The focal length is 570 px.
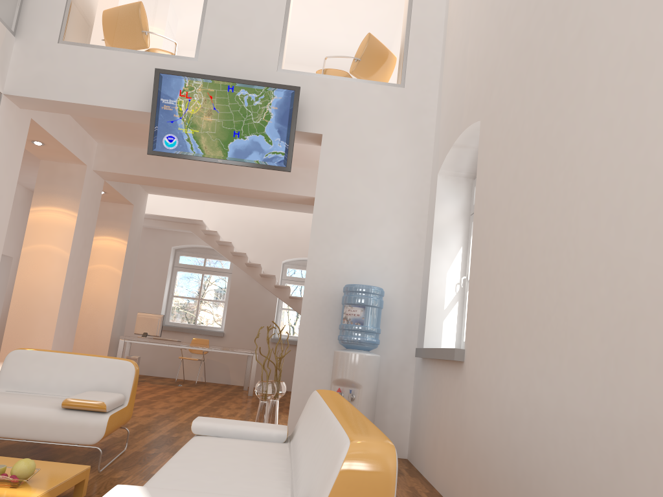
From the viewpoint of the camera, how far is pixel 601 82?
2323 millimetres

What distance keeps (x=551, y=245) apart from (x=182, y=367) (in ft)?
32.7

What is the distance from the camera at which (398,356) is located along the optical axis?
539 cm

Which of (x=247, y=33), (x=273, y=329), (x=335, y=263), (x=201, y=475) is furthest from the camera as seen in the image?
(x=273, y=329)

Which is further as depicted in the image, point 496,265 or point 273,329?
point 273,329

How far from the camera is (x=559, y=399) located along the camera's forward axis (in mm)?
2360

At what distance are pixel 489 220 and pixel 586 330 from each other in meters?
1.48

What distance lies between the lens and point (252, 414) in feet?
23.5

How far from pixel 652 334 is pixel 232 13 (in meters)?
5.30

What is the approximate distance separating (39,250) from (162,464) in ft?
15.8

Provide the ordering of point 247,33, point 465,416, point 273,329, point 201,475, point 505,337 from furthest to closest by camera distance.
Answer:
1. point 273,329
2. point 247,33
3. point 465,416
4. point 505,337
5. point 201,475

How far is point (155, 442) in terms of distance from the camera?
4.65 m

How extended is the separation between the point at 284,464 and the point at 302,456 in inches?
8.5

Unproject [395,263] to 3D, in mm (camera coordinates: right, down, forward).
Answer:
(615, 140, 5534)

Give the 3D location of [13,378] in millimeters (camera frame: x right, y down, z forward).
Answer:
(-2222, 908, 4017)

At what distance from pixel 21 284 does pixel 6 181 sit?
2.14 metres

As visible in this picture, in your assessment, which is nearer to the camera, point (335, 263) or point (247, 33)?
point (335, 263)

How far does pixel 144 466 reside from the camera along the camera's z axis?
3812mm

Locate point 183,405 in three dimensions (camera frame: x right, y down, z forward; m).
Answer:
(-1.88, 1.99, 7.30)

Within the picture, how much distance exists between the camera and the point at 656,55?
6.39ft

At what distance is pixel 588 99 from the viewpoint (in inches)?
95.3

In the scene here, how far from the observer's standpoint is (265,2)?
592 cm

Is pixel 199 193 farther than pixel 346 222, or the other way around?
pixel 199 193
